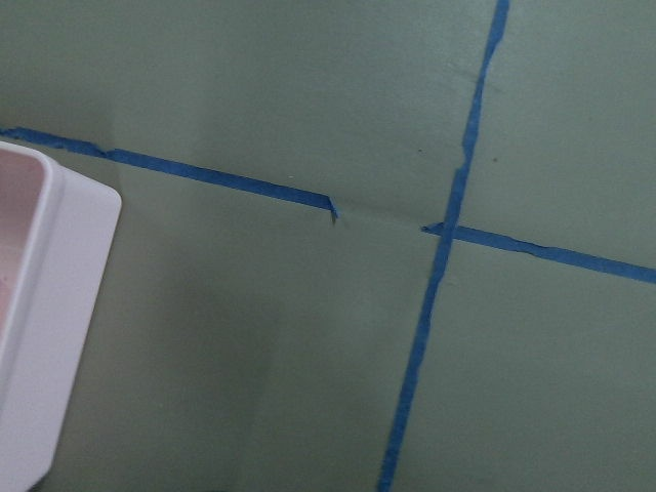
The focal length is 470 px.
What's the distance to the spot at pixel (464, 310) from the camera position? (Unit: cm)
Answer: 34.5
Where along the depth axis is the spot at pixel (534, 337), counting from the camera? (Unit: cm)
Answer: 34.3
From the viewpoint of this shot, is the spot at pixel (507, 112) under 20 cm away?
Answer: nope
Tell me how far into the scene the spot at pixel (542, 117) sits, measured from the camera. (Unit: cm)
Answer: 34.5
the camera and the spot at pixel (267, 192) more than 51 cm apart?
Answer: nope
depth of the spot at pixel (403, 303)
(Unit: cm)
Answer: 34.7
